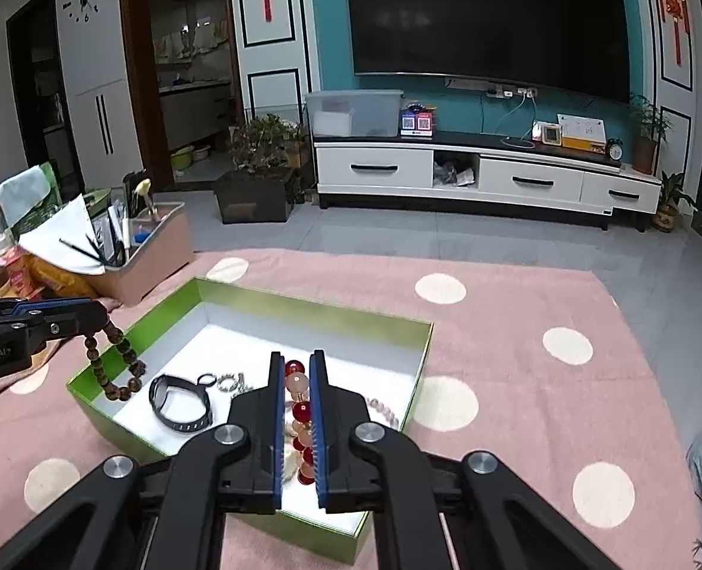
What depth does the camera see pixel <78, 23> at? No need to be exact.
167 cm
depth of pixel <230, 2>
No need to be exact.
160 cm
How far back from the lens is pixel <246, 297>? No need to be exact.
39 cm
Along the viewing direction, how far away is pixel <600, 177>? No need to be exact.
155 cm
